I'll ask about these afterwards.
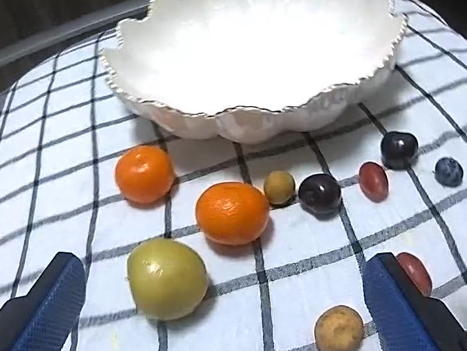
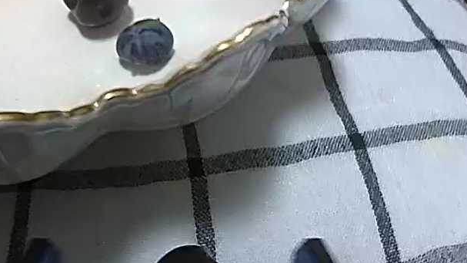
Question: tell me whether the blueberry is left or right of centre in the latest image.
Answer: Left.

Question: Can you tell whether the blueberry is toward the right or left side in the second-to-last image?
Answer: Right.

